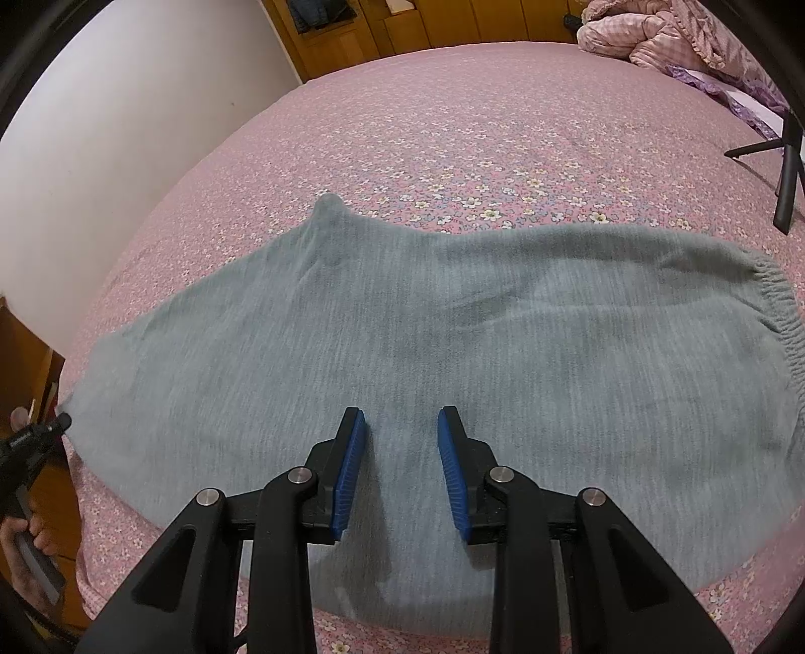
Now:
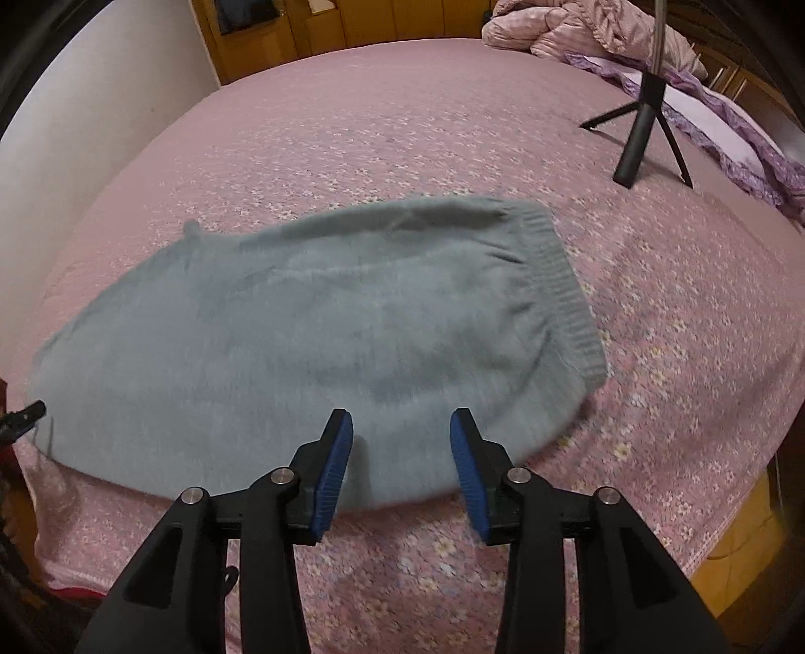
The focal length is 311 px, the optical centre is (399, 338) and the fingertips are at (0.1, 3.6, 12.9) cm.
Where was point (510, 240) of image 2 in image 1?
[764, 303]
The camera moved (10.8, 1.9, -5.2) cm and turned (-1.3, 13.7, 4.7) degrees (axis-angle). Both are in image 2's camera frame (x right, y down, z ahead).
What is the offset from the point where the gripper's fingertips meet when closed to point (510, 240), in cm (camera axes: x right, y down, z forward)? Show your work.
Same point in image 1: (764, 303)
Lens distortion: too large to triangulate
Depth ≈ 18.1 cm
Right of the camera ≈ 7.1 cm
Down from the camera ≈ -6.3 cm
Offset = (right, down, depth) - fingertips = (7.1, -6.3, 18.1) - (0.1, 3.6, 12.9) = (7.0, -9.9, 5.2) cm
Between the fingers? no
